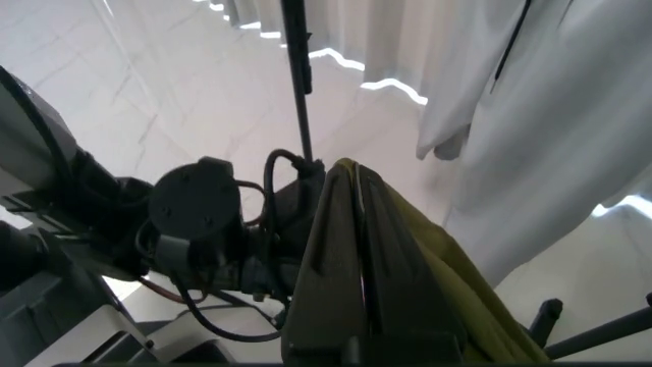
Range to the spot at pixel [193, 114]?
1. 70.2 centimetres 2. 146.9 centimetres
2
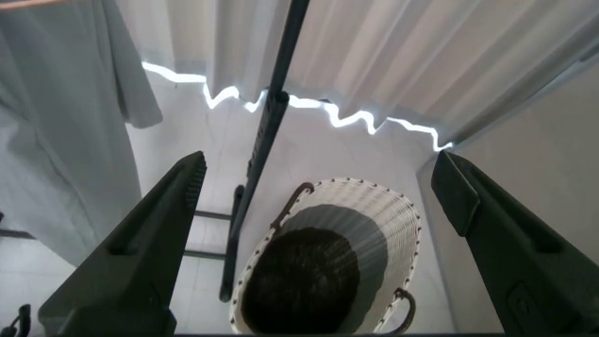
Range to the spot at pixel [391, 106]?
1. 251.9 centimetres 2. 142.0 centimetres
2
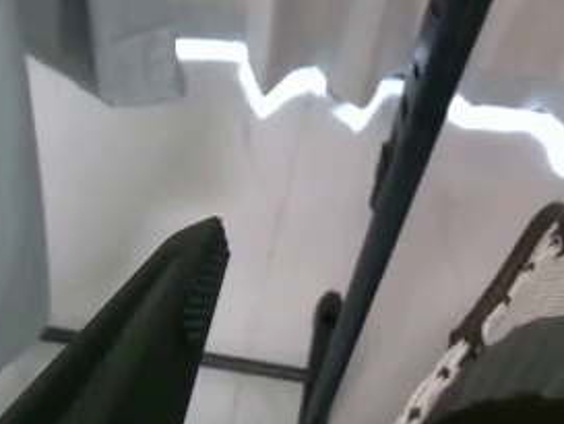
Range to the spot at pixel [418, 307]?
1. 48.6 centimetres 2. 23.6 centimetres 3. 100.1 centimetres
3
